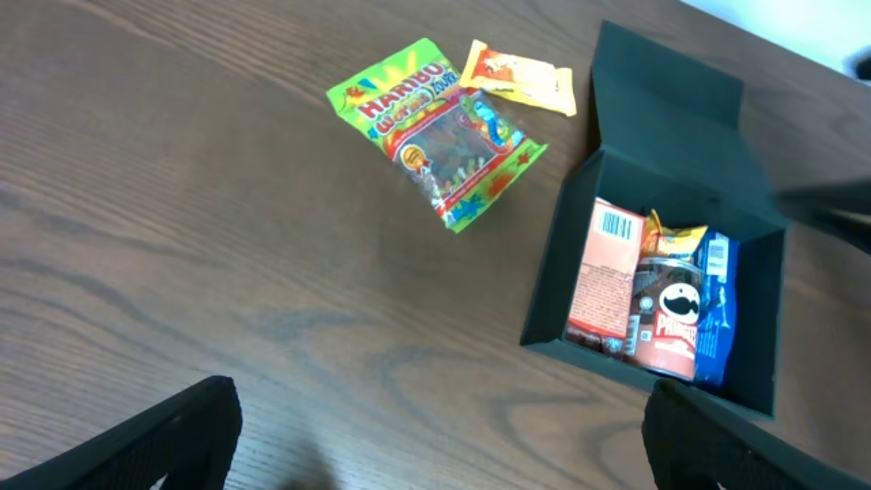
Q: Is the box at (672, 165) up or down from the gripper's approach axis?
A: Down.
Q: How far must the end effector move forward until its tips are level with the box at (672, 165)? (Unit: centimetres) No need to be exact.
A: 34 centimetres.
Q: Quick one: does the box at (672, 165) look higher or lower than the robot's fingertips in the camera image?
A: Higher.
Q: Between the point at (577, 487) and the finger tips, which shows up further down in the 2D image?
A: The point at (577, 487).
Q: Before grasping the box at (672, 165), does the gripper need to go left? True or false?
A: false
